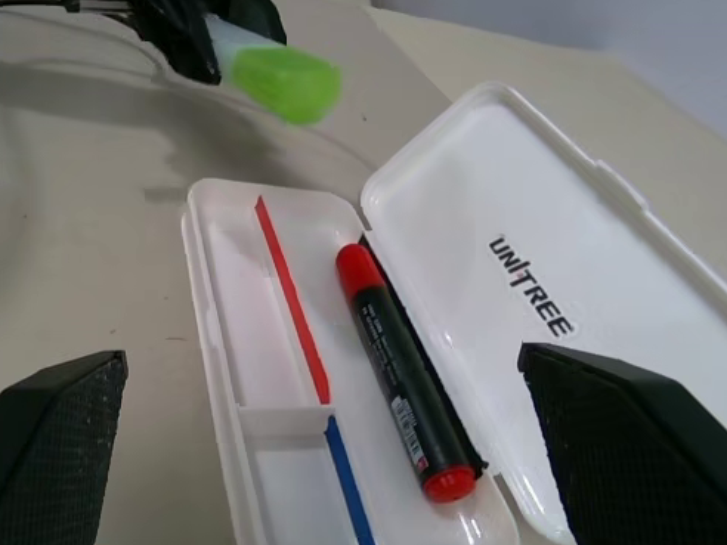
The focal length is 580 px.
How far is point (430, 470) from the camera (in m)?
0.190
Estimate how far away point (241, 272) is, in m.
0.259
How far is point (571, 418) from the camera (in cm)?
8.6
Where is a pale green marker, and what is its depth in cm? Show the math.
Position in the image: (291, 81)
Opposite edges: (255, 99), (278, 42)
Apparent span = √((278 - 255)² + (99 - 42)²) = 61 px
Actual span ≈ 2.4 cm
Distance = focal length × actual span / apparent span = 580 × 2.4 / 61 = 22.8 cm
